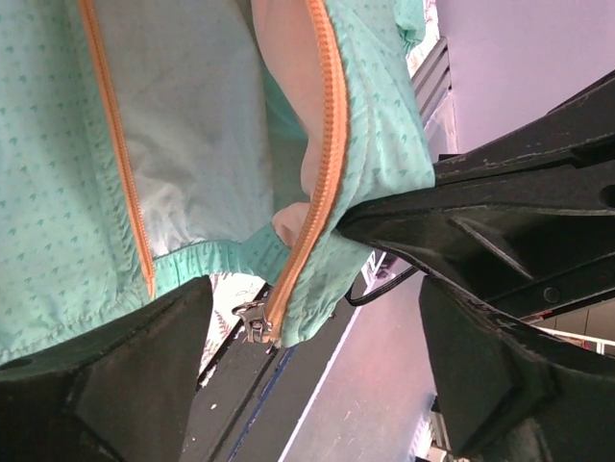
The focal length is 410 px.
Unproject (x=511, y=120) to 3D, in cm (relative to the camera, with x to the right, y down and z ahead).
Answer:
(32.3, -17.4, 63.9)

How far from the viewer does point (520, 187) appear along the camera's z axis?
11.9cm

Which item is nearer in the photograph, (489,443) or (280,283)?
(489,443)

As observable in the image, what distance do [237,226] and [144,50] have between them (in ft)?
0.351

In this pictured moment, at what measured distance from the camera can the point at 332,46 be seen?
9.9 cm

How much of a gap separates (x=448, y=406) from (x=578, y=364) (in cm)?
5.1

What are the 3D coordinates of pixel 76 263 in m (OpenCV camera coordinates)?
(-0.091, 0.013, 0.166)

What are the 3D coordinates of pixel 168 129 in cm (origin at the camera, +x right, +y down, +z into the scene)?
(-7.0, -5.1, 21.2)

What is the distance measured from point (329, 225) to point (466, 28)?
1.917ft

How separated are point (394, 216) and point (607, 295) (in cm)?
8.8

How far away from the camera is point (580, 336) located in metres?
3.596

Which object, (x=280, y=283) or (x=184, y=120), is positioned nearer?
(x=280, y=283)

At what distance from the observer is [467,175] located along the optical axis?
0.409ft

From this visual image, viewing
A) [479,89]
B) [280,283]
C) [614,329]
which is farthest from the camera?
[614,329]

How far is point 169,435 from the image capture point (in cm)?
10.6

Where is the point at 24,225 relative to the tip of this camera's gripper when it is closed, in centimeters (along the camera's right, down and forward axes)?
(-10.4, -2.2, 0.1)

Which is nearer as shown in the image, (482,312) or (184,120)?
(482,312)

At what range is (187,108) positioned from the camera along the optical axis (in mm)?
218

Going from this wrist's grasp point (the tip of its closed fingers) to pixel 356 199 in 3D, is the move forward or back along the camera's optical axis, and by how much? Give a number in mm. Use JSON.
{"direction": "back", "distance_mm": 28}

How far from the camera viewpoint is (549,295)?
0.147 metres

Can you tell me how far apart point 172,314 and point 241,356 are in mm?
185

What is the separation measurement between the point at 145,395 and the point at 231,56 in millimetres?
194

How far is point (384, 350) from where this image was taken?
0.492 m

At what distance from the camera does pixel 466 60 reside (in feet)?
1.999

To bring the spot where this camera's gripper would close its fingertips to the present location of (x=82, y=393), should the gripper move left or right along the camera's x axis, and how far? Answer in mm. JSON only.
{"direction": "left", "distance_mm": 41}

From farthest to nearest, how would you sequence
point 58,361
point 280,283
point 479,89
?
point 479,89
point 280,283
point 58,361

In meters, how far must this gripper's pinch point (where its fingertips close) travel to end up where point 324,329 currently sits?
0.227
